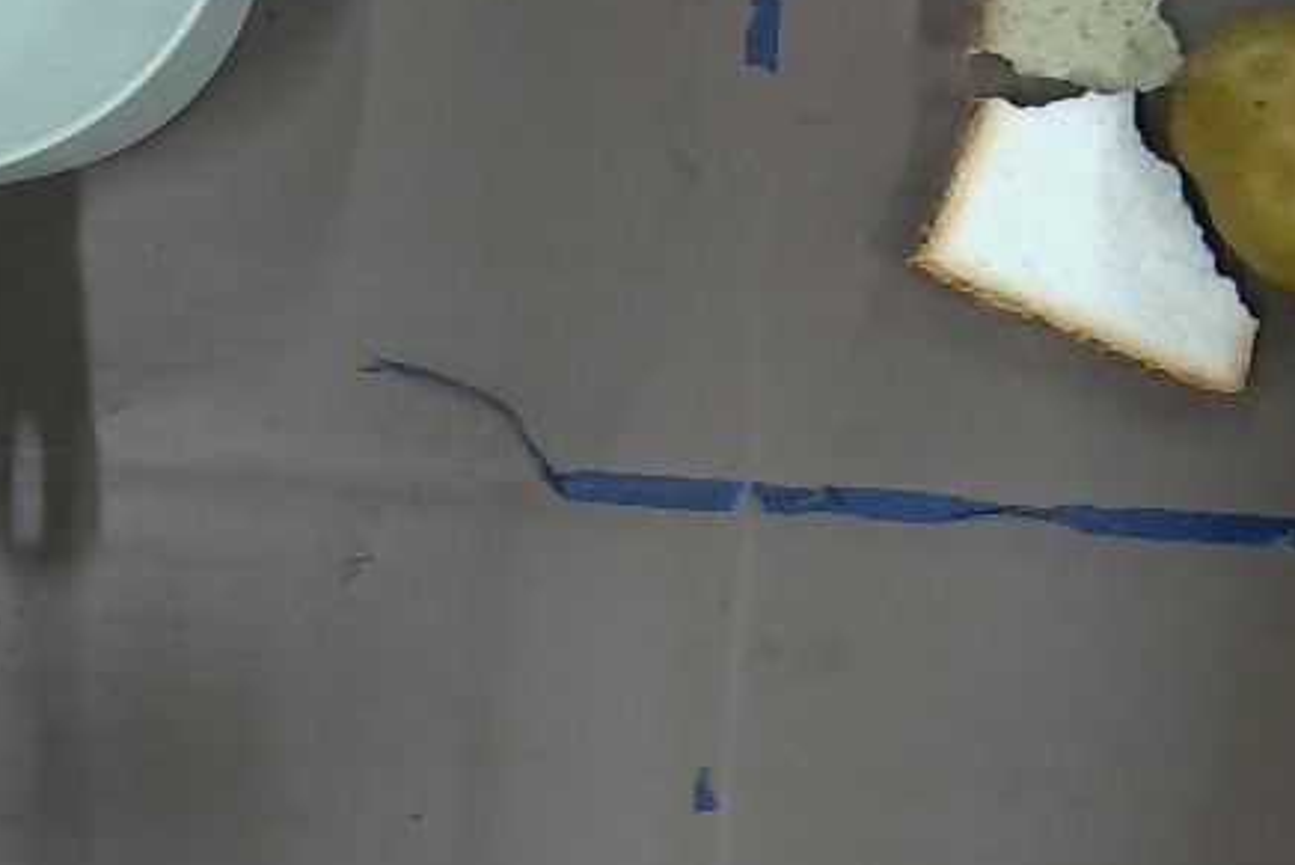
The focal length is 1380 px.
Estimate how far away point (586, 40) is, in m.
0.432
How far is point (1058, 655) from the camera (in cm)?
44.2
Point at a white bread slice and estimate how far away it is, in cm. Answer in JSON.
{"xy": [1064, 224], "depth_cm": 42.1}
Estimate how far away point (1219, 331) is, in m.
0.422
